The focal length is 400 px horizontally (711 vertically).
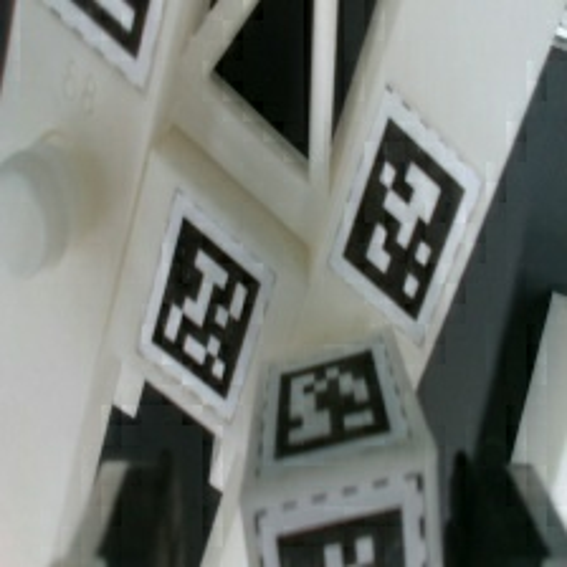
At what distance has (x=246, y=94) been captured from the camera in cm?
18.1

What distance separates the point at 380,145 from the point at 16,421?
9.6 centimetres

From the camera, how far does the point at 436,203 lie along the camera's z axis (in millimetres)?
89

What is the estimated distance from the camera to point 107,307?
0.094 meters

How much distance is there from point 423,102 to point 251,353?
0.164 feet

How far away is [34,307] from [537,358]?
21.5 centimetres

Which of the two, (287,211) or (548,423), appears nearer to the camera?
(287,211)

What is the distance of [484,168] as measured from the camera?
8.7 cm

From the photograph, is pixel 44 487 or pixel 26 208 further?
pixel 44 487

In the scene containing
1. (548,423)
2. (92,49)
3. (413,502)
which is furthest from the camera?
(548,423)

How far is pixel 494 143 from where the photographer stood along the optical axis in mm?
86

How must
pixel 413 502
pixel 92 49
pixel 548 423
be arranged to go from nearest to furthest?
pixel 413 502, pixel 92 49, pixel 548 423

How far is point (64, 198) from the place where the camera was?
0.081 m

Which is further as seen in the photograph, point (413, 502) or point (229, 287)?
point (229, 287)

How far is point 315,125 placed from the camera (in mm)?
94

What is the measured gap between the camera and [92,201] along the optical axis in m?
0.090

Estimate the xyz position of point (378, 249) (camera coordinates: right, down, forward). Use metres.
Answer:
(0.021, -0.004, 0.091)

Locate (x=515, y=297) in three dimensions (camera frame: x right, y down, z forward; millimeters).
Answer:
(112, 5, 197)

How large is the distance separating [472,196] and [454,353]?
0.127 m

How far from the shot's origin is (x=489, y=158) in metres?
0.087

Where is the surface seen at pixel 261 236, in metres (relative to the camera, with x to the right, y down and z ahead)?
(-0.006, -0.006, 0.092)

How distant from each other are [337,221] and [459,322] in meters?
0.134

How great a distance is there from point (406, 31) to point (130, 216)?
6.4 centimetres
